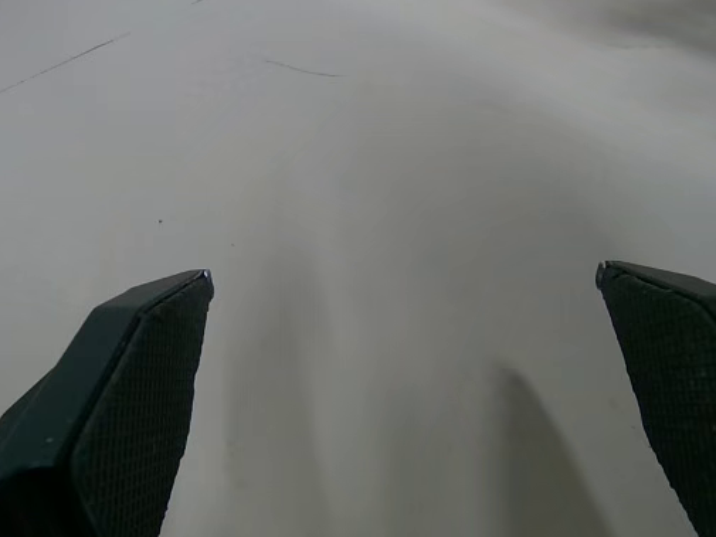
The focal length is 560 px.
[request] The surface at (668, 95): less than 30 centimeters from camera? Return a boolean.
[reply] true
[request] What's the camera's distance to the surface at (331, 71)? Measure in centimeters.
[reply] 20.6 centimeters
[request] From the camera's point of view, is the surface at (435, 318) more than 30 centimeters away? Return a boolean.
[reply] false
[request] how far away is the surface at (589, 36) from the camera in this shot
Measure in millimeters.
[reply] 213 millimeters
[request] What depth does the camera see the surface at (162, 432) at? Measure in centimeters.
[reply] 7.6 centimeters
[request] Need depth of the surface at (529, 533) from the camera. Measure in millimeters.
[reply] 101 millimeters
